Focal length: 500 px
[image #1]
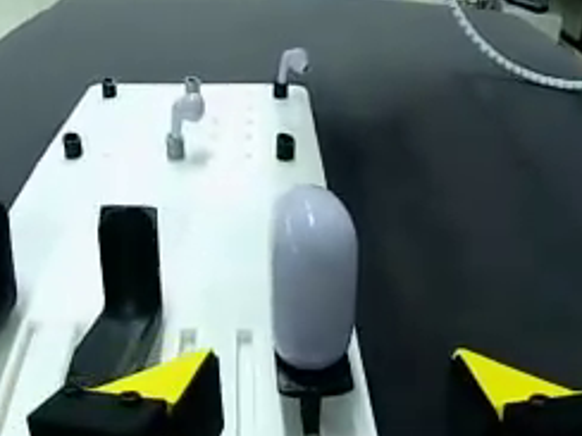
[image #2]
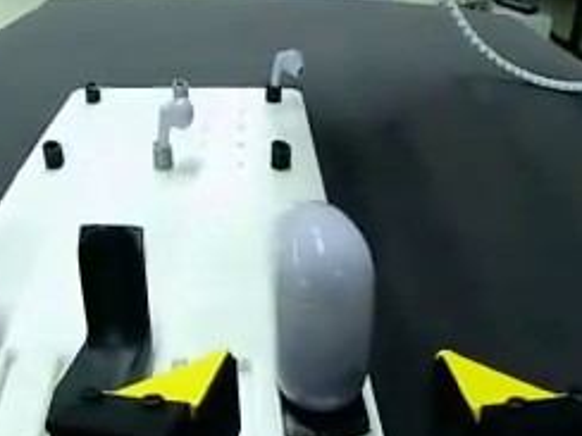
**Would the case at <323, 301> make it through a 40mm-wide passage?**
yes

